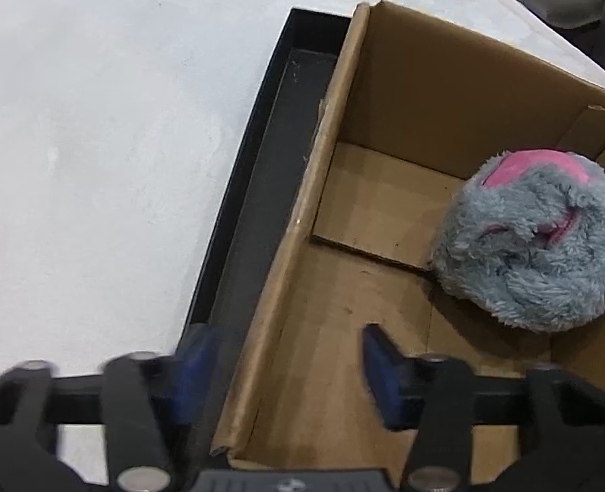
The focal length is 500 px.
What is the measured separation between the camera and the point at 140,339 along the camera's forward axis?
0.217 metres

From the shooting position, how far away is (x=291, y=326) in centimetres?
22.0

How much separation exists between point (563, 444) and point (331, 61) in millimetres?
308

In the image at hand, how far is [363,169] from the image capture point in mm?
268

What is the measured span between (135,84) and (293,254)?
21.9 centimetres

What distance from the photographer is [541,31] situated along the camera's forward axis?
383 mm

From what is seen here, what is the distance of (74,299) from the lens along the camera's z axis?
0.222 m

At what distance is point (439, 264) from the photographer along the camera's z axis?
0.710ft

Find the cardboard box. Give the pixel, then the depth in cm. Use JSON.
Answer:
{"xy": [463, 266], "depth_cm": 20.4}

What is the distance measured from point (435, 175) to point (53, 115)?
0.237m

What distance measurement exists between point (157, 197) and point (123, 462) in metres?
0.207

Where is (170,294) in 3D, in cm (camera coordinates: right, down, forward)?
(-6.2, 2.3, 23.0)

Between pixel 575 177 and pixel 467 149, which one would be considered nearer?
pixel 575 177

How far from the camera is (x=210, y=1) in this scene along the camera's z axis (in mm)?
353

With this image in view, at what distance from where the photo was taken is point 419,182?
0.269 metres

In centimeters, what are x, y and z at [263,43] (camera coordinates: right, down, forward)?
(-2.8, -14.3, 33.1)

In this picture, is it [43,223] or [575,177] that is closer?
[575,177]

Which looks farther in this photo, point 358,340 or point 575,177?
point 358,340
